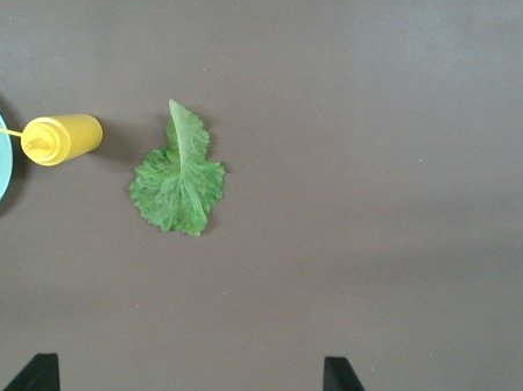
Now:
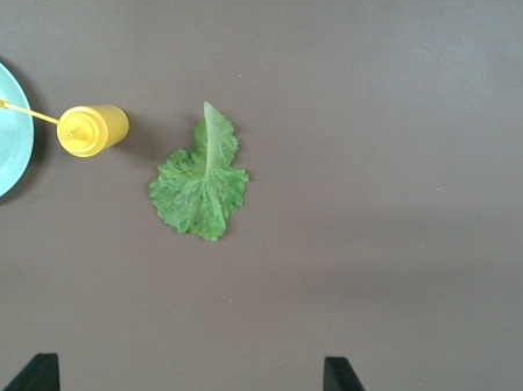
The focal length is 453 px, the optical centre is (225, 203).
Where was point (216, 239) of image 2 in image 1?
[199, 233]
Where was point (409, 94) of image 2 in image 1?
[377, 68]
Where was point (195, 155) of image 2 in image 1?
[169, 153]
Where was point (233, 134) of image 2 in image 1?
[203, 128]
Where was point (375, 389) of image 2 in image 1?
[380, 370]
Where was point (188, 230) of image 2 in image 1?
[172, 228]
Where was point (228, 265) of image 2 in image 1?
[216, 259]
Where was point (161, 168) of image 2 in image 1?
[138, 169]
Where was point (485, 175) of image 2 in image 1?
[467, 141]
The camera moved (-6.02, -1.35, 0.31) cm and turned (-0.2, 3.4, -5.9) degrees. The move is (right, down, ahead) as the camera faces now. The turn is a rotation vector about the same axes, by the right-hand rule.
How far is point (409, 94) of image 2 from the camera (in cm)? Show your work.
In image 1: (377, 68)
Lens distortion: small
With the camera's turn undone = (377, 68) rotated by (0.2, -3.4, 5.9) degrees = (361, 84)
Disparity in x = 361 - 409 = -48 px
Pixels from centre = 361 - 225 = 136 px
Depth = (focal length × move right - pixels from centre × move ahead) / disparity = (453 × (-6.02) - 136 × 0.31) / (-48) = (-2727.06 - 42.16) / (-48) = -2769.22 / (-48) = 57.7 cm
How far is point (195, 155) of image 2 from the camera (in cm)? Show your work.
In image 1: (169, 153)
Lens distortion: small
With the camera's turn undone = (169, 153) rotated by (0.2, -3.4, 5.9) degrees = (147, 144)
Disparity in x = 147 - 195 = -48 px
Pixels from centre = 147 - 225 = -78 px
Depth = (focal length × move right - pixels from centre × move ahead) / disparity = (453 × (-6.02) - (-78) × 0.31) / (-48) = (-2727.06 - (-24.18)) / (-48) = -2702.88 / (-48) = 56.3 cm
